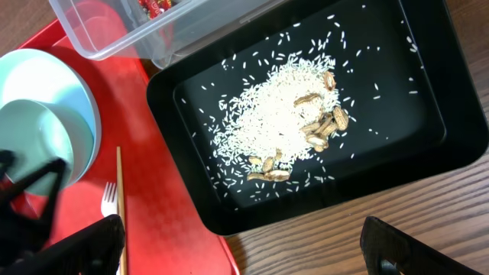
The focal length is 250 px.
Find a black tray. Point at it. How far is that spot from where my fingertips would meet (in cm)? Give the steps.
Where the fingertips would meet: pixel (241, 227), depth ≈ 9.5 cm
Black tray: pixel (426, 137), depth ≈ 24.0 cm
Ahead = object depth − fingertip depth = 24.0 − 9.5 = 14.5 cm
Right of the fingertips ≈ 18.1 cm
Down from the fingertips ≈ -3.4 cm
Straight-line distance = √(ahead² + right² + down²) = √(14.5² + 18.1² + (-3.4)²) = 23.4 cm
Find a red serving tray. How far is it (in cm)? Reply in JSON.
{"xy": [173, 247], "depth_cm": 32.9}
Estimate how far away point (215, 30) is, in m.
0.266
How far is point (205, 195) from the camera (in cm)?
28.7
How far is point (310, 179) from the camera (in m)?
0.272
